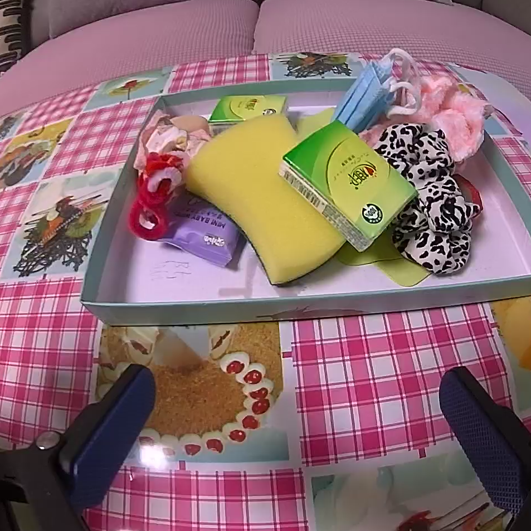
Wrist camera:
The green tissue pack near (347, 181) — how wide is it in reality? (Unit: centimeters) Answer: 6.4
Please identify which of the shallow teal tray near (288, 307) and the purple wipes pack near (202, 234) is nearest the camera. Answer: shallow teal tray
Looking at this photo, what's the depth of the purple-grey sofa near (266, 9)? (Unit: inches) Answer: 25.8
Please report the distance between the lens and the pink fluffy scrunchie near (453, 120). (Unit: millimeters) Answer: 196
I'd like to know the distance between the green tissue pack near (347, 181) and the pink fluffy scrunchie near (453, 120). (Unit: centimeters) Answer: 10.0
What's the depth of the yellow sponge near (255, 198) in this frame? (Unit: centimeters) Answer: 18.8
